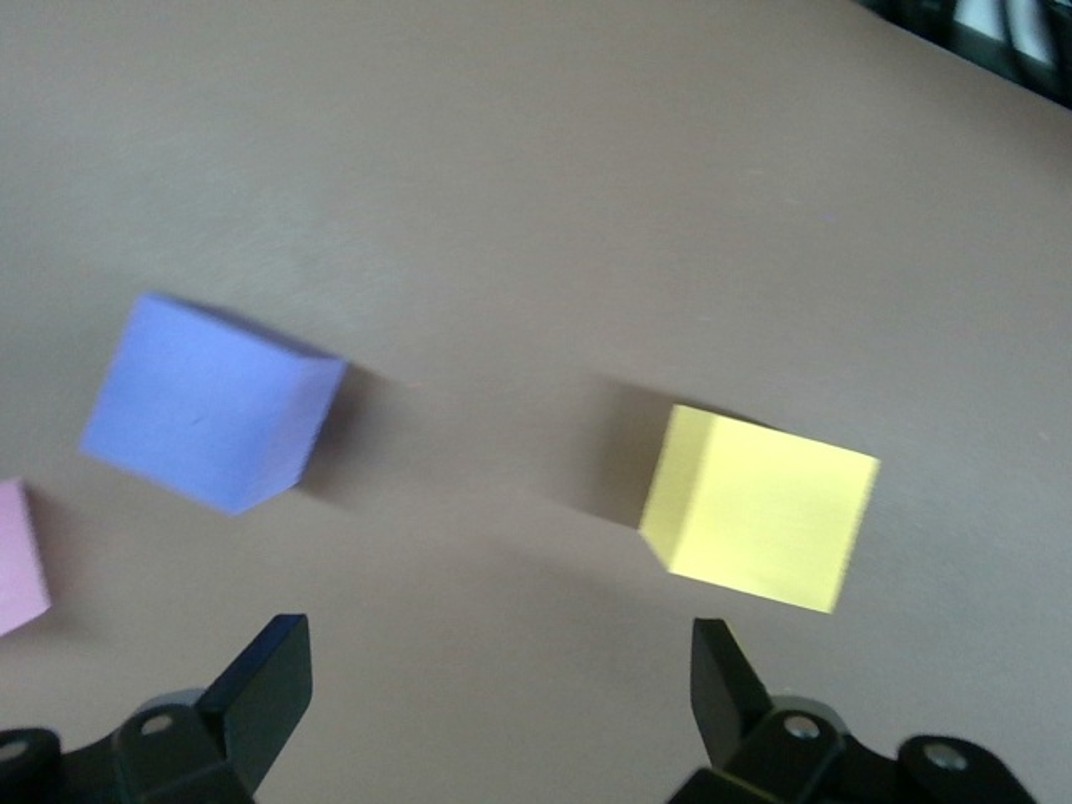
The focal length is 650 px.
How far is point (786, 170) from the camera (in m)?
0.285
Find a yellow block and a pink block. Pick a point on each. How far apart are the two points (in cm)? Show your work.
Yellow block: at (754, 510), depth: about 23.3 cm
Pink block: at (24, 593), depth: about 27.4 cm
Offset across the image: about 29.9 cm
Depth offset = 27.4 - 23.3 = 4.1 cm
Distance = sqrt(offset across the image^2 + depth offset^2) = sqrt(29.9^2 + 4.1^2) = 30.2 cm
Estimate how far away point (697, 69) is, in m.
0.280
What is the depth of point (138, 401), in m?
0.222
